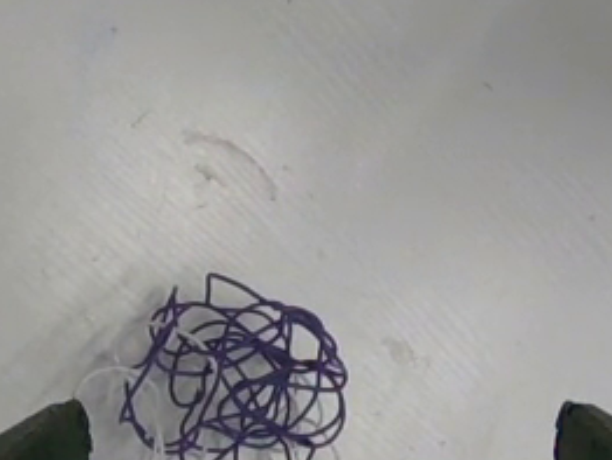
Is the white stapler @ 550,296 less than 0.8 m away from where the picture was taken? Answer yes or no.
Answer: not visible
